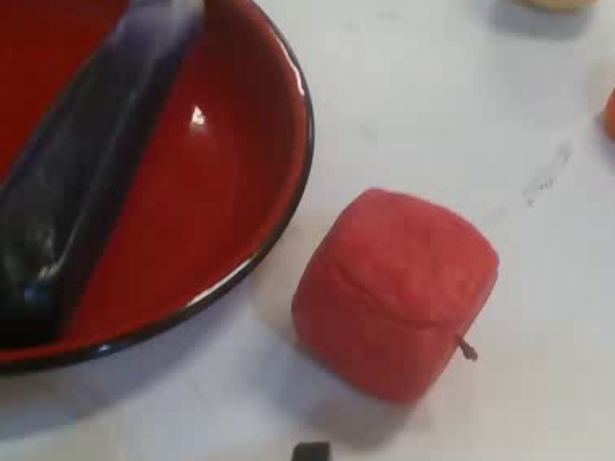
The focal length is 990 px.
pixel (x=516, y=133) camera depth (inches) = 19
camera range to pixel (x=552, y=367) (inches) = 16
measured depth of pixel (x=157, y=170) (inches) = 17
